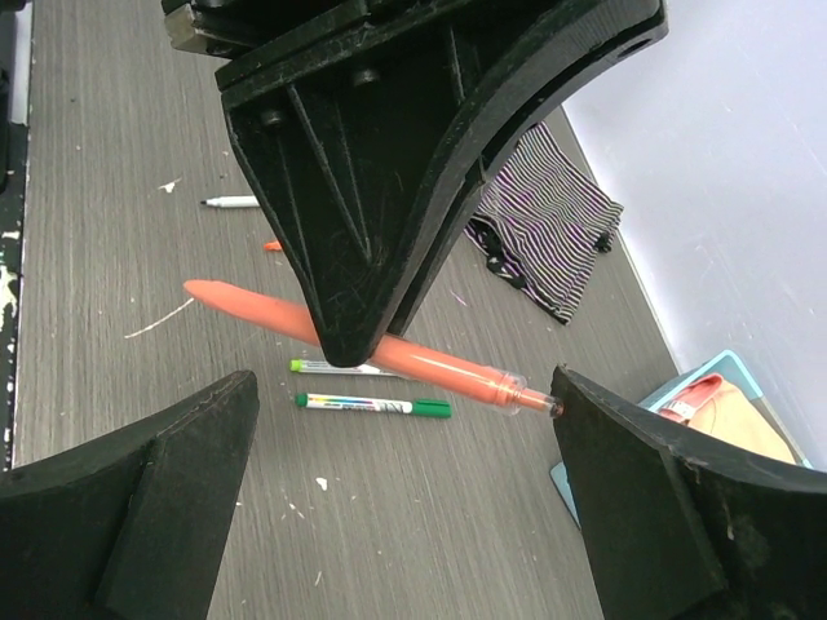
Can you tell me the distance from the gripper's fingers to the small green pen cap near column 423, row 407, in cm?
30.1 cm
